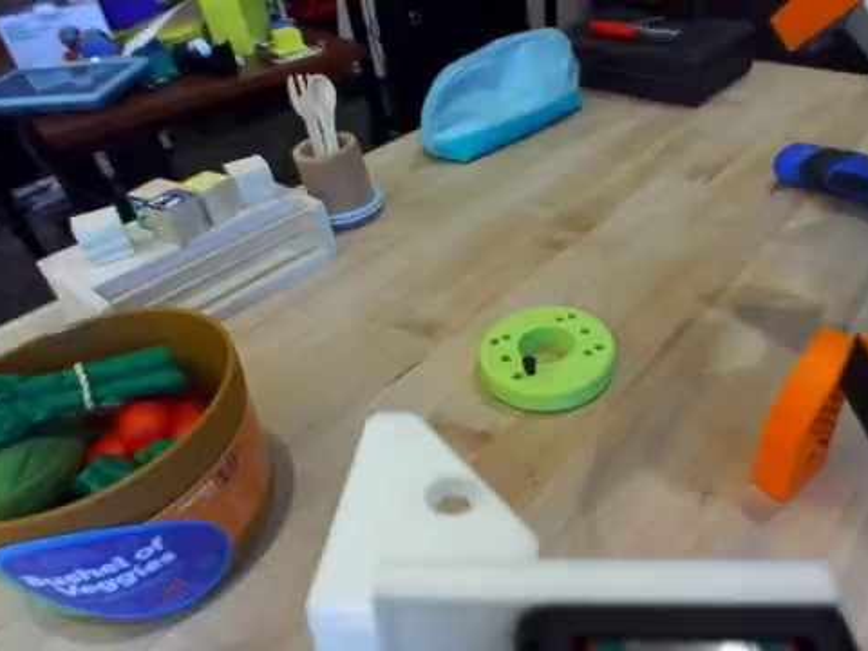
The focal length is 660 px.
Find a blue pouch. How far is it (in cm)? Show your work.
Position in the image: (505, 91)
Endpoints: (476, 51), (517, 138)
Span in pixels = sqrt((517 - 476)^2 + (138 - 51)^2) = 96 px
Real span ≈ 9.8 cm
Distance from the camera = focal length * real span / span in pixels = 660 * 9.8 / 96 = 67.4 cm
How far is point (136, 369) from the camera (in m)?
0.334
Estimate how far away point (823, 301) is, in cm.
47.5
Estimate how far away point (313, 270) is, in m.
0.554
